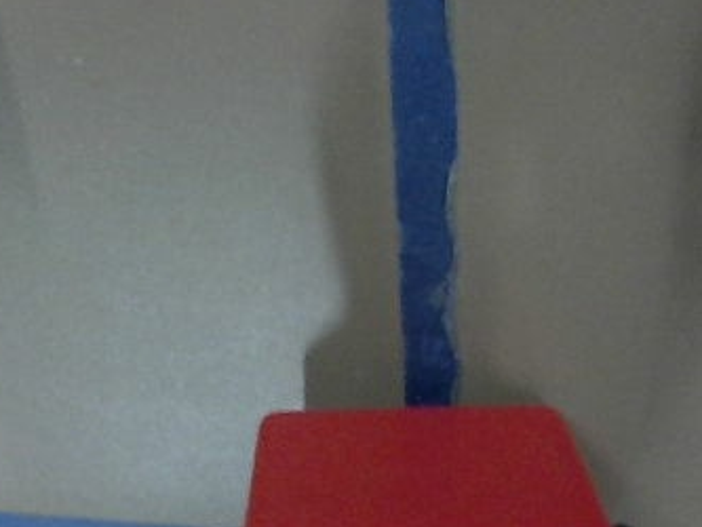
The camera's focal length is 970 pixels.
lens-to-pixel (15, 102) distance (centimeters) ... 16
estimated depth of pixel (348, 140) (centimeters) ... 15
range to pixel (294, 420) (centimeters) ... 16
range to pixel (481, 319) (centimeters) ... 16
